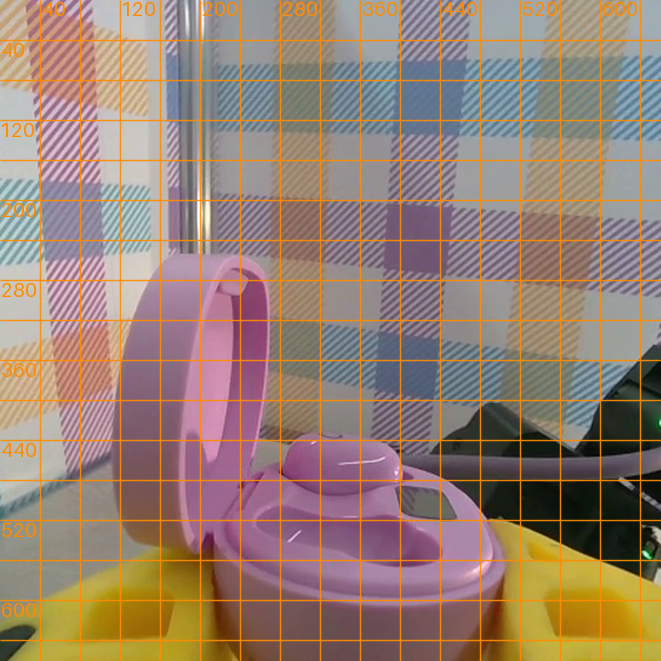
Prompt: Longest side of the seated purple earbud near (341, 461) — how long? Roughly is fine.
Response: 19 millimetres

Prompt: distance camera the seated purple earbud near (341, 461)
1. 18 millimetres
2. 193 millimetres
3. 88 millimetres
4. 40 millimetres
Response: 3.

